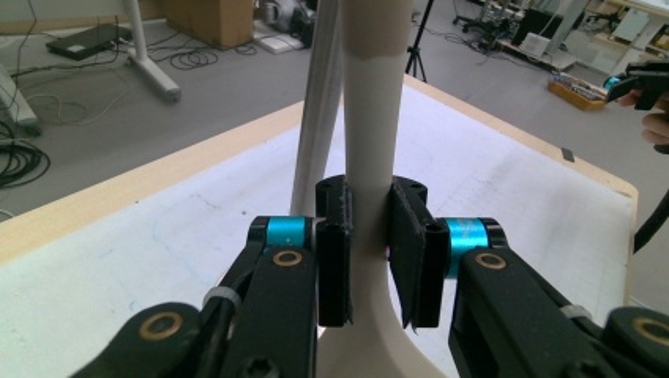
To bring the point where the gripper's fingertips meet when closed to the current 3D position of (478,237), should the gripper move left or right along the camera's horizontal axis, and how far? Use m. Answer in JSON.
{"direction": "right", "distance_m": 0.024}

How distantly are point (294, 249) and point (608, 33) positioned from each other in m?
4.85

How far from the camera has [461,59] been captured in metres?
2.97

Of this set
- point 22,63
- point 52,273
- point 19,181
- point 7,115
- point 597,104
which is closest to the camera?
point 52,273

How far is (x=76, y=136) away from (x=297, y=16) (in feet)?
5.38

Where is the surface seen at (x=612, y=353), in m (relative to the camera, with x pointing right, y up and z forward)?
(0.043, -0.026, 0.053)

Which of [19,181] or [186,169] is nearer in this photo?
[186,169]

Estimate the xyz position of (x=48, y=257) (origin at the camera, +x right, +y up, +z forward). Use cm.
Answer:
(-27.5, -6.6, 32.6)

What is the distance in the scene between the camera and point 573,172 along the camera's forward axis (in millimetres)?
631

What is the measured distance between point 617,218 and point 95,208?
74.8 centimetres

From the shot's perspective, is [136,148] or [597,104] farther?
[597,104]

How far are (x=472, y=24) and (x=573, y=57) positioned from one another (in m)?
1.08

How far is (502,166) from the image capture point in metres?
0.60

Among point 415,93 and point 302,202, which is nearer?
point 302,202

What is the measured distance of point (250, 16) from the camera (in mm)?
2233

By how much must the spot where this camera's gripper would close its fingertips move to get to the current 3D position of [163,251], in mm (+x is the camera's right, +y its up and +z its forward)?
(-187, -57, 240)

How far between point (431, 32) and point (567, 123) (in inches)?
63.83

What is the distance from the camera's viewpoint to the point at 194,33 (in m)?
2.25

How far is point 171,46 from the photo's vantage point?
210.6cm

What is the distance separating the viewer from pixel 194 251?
361 millimetres

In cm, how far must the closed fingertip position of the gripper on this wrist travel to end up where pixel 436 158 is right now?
49.3

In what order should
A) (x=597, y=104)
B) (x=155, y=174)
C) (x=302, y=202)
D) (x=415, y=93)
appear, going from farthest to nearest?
(x=597, y=104)
(x=415, y=93)
(x=155, y=174)
(x=302, y=202)

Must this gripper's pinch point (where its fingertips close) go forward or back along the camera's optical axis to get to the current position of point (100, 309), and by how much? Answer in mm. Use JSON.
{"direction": "forward", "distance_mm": 187}

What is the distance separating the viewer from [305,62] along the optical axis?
90.79 inches

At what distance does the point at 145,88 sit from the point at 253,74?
1.939 feet

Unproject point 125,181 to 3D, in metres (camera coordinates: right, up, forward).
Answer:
(-0.254, 0.009, 0.414)

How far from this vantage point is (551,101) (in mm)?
2622
